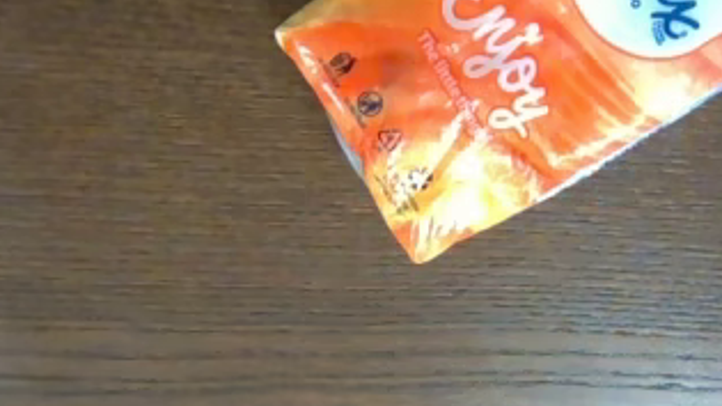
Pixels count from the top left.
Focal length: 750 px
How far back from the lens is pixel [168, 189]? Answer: About 16.8 cm
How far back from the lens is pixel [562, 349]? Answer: About 17.7 cm
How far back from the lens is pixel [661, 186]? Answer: About 16.6 cm
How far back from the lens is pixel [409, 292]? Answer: About 17.3 cm
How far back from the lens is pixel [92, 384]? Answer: About 18.1 cm
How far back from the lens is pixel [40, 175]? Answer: About 16.7 cm
